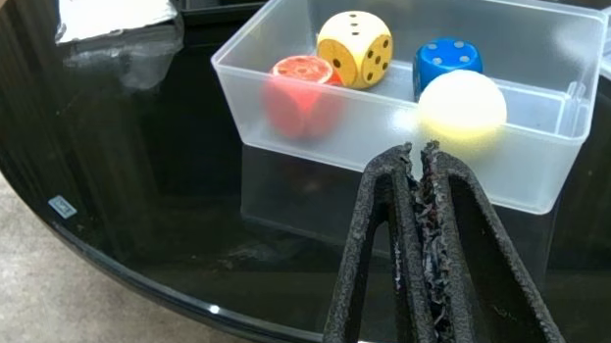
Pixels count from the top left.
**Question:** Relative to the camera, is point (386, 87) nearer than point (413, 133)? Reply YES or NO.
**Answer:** NO

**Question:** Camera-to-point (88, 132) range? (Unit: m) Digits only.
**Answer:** 0.511

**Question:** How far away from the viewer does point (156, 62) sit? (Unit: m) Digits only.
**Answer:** 0.585

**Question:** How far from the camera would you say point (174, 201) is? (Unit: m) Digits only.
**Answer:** 0.451

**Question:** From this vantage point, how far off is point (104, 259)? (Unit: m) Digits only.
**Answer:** 0.417

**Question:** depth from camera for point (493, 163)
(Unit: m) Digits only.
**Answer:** 0.396

